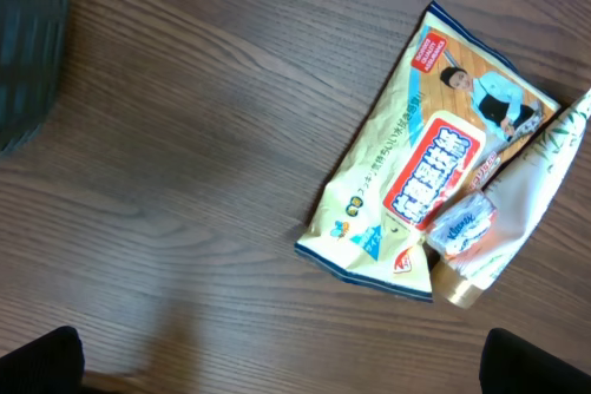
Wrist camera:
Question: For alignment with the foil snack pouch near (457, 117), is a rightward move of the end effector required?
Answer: Yes.

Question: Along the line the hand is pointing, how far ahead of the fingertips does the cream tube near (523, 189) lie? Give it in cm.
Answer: ~24 centimeters.

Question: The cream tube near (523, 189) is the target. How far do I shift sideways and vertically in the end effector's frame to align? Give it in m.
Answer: Right 0.21 meters, then down 0.05 meters.

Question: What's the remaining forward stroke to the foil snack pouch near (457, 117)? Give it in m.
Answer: ~0.25 meters.

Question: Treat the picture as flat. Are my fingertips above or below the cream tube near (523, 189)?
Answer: Below.

